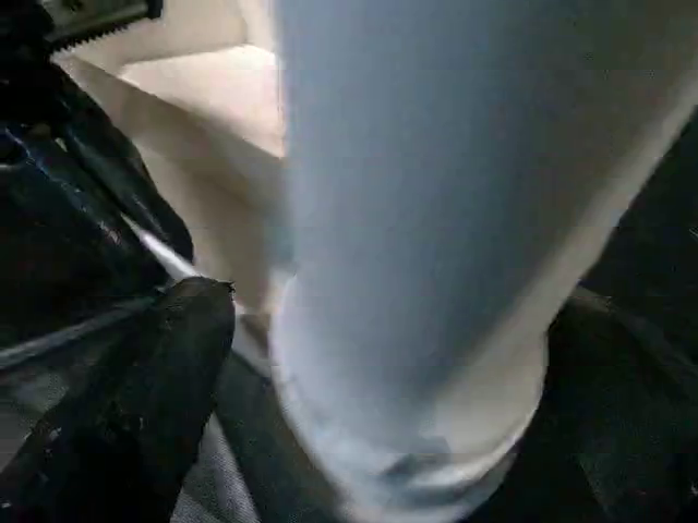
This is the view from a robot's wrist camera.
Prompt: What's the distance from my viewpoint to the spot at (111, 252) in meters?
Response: 0.184

